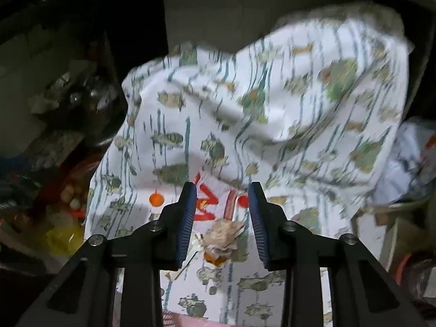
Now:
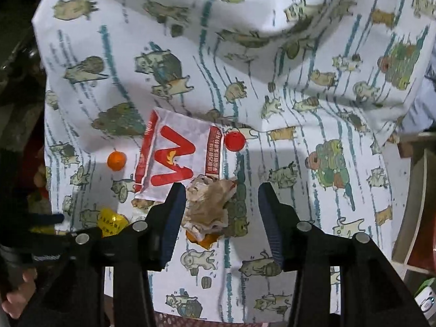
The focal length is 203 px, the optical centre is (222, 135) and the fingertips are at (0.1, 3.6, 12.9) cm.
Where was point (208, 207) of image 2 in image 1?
[226, 236]
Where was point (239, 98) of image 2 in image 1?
[253, 174]
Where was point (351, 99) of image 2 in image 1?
[329, 180]
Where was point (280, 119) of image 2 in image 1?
[277, 190]
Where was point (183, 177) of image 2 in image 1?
[208, 218]
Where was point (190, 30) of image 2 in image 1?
[233, 128]
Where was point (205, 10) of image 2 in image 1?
[246, 124]
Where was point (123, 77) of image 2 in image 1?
[191, 149]
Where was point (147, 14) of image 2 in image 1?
[211, 115]
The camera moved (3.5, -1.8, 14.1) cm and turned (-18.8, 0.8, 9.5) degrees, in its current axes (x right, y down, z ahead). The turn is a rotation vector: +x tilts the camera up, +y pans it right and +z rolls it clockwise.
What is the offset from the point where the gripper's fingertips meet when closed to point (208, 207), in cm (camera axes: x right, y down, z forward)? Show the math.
Same point in image 1: (226, 236)
Lens distortion: too large to triangulate
Depth by eye ≈ 19.7 cm
Right of the camera ≈ -1.4 cm
Down from the camera ≈ 7.3 cm
Offset = (right, down, depth) − fingertips = (-1.4, 7.3, 19.7) − (0.1, 3.6, 12.9) = (-1.5, 3.7, 6.8) cm
Between the fingers? no
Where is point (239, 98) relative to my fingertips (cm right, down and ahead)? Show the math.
Same point in image 1: (253, 174)
Lens distortion: too large to triangulate
Depth by eye ≈ 25.0 cm
Right of the camera = (x − centre x) × depth ÷ focal length = (239 − 222) × 25.0 ÷ 203 = 2.1 cm
Down from the camera = (y − centre y) × depth ÷ focal length = (98 − 135) × 25.0 ÷ 203 = -4.6 cm
Offset = (right, down, depth) − fingertips = (2.1, -4.6, 25.0) − (0.1, 3.6, 12.9) = (2.0, -8.2, 12.1) cm
Between the fingers? no
